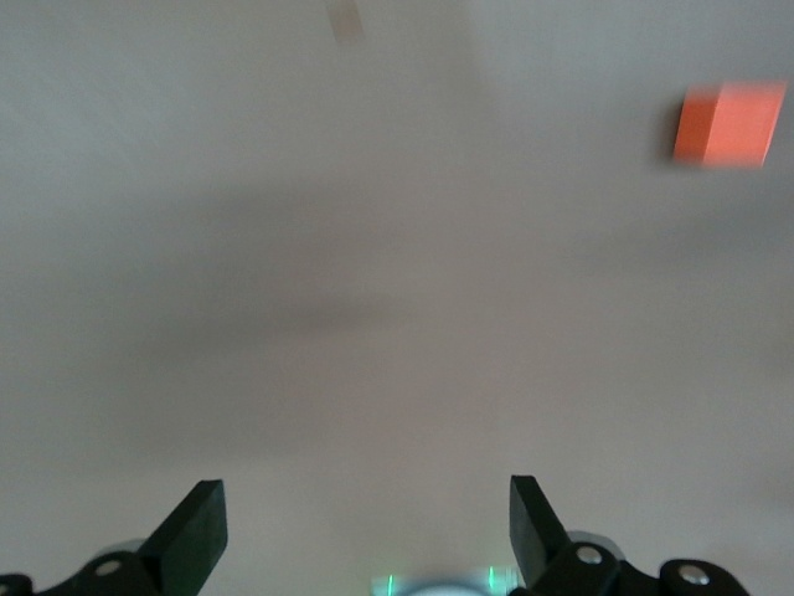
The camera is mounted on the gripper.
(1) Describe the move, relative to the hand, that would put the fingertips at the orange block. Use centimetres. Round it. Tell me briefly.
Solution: Looks like 26 cm right, 18 cm up and 22 cm forward.
